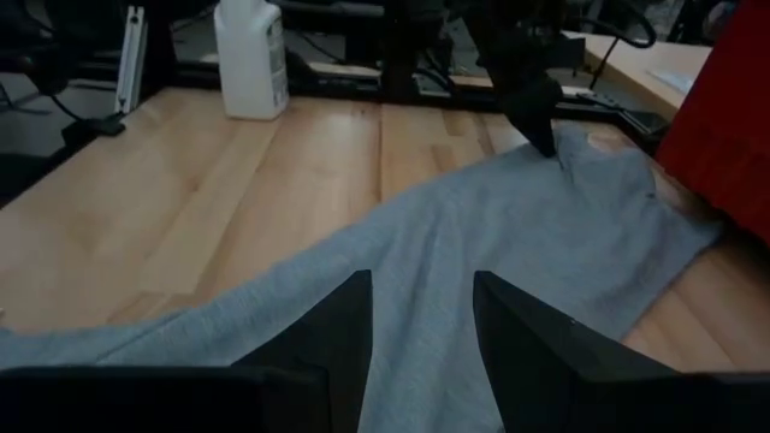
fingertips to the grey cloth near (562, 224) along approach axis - 10.3 inches
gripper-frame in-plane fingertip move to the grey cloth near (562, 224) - right 6.3 inches / down 3.3 inches
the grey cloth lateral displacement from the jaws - right 6.3 inches
